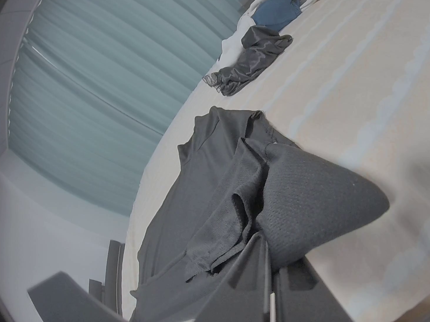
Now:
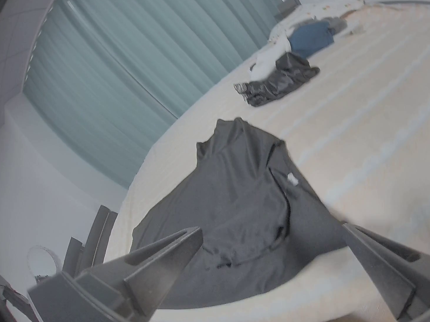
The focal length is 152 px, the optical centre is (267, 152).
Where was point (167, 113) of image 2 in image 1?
[153, 132]
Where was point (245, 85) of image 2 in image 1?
[215, 75]
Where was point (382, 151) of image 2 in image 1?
[395, 91]
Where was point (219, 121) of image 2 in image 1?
[196, 118]
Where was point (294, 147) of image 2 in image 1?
[280, 119]
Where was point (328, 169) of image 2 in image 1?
[331, 133]
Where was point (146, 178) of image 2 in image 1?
[142, 202]
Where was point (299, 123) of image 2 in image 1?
[280, 93]
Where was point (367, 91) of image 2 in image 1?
[351, 38]
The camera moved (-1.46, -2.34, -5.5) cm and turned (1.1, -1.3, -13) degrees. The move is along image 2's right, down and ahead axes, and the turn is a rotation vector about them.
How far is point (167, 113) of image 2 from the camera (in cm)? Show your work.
Match in image 1: (153, 132)
Lens distortion: too large to triangulate
Estimated depth ≈ 152.7 cm
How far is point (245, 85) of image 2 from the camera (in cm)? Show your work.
Match in image 1: (215, 75)
Lens distortion: too large to triangulate
Estimated depth ≈ 42.2 cm
